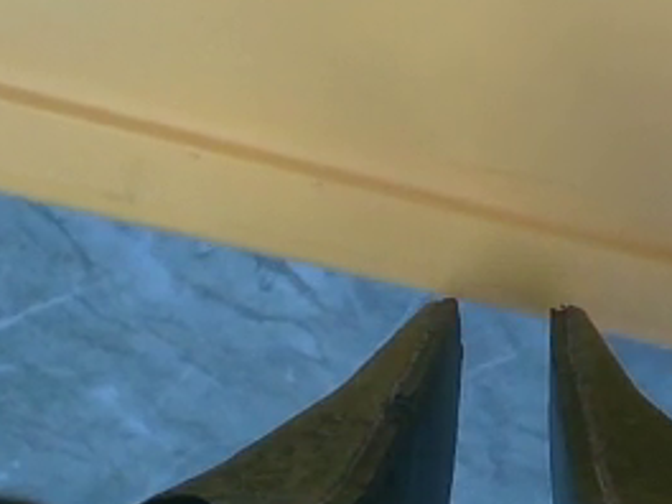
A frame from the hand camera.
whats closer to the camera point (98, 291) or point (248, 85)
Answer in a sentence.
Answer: From the camera's viewpoint, the closer of point (98, 291) and point (248, 85) is point (248, 85).
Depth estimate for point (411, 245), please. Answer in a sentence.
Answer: Relative to the camera, point (411, 245) sits at a depth of 5.8 inches.
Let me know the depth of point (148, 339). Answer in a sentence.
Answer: Point (148, 339) sits 12.9 inches from the camera.
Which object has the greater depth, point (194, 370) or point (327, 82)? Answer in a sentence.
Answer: Of the two, point (194, 370) and point (327, 82), the farther is point (194, 370).
